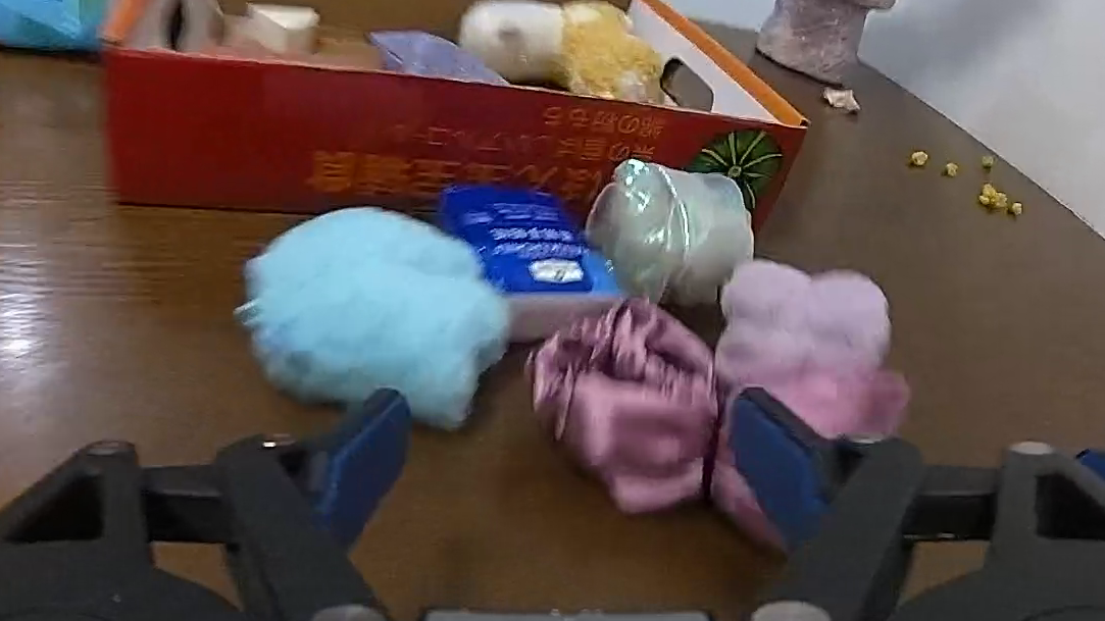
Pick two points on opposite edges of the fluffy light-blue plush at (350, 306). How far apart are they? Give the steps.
Actual size: about 8.5 cm
Edge pixels: (247, 286), (506, 337)
Apparent size = sqrt((506 - 247)^2 + (337 - 286)^2) = 264 px
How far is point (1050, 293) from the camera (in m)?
0.470
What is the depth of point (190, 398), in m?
0.209
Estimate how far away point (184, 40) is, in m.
0.356
